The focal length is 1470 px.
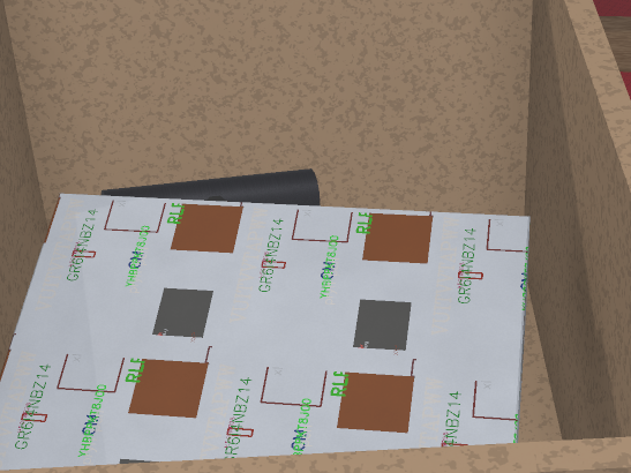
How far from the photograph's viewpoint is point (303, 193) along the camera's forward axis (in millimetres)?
760

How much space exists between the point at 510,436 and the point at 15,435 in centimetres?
19.8

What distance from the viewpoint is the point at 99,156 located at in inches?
32.19

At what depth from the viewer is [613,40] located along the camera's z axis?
9.202ft

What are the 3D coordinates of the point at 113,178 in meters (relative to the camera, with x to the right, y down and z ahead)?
(-0.114, -0.033, 0.826)

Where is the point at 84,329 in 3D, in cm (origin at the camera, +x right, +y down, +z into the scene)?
(-9.8, 3.9, 62.4)

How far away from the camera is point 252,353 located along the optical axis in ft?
1.997

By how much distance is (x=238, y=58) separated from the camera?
78.3 centimetres

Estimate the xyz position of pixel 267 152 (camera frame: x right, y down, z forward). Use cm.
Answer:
(-2.7, -4.7, 81.8)

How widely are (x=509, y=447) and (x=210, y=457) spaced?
176 millimetres

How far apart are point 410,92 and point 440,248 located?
182 millimetres

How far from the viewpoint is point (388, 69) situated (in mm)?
789

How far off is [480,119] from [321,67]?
0.094m

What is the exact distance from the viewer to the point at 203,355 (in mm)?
610

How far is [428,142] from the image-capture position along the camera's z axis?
32.14 inches

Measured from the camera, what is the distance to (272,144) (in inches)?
32.10

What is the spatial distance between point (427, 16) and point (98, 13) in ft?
0.564
